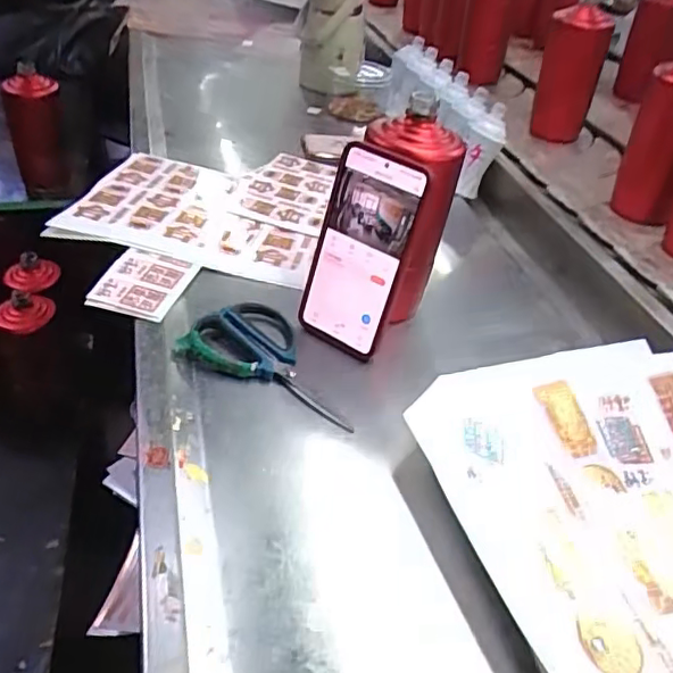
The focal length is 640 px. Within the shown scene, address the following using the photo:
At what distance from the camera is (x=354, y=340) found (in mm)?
557

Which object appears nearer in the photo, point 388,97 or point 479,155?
point 479,155

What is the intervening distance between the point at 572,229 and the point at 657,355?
263 mm

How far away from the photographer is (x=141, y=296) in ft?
1.880

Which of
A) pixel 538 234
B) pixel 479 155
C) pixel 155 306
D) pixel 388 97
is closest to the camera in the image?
pixel 155 306

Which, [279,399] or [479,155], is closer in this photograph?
[279,399]

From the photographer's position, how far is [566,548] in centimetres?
42.3

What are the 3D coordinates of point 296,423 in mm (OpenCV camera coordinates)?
(-31, 66, 490)

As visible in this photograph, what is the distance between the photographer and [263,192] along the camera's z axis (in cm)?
79.4

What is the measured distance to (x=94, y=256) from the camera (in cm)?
101.6

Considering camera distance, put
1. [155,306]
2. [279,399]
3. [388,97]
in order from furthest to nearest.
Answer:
1. [388,97]
2. [155,306]
3. [279,399]

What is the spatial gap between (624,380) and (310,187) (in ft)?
1.529

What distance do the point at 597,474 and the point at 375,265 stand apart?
0.232 metres

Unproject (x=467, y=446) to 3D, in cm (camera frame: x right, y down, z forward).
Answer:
(9.4, 7.9, 46.3)

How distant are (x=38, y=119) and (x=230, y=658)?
948 mm

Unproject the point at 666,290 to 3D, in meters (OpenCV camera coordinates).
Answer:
(0.350, -0.049, 0.683)

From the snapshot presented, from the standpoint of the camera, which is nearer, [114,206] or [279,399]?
[279,399]

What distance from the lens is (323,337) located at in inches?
22.63

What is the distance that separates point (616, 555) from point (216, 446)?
0.283m

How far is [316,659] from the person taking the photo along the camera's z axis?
0.350 meters

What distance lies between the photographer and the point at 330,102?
1144 millimetres

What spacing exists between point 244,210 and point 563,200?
0.415 meters

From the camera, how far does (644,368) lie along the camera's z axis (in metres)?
0.535
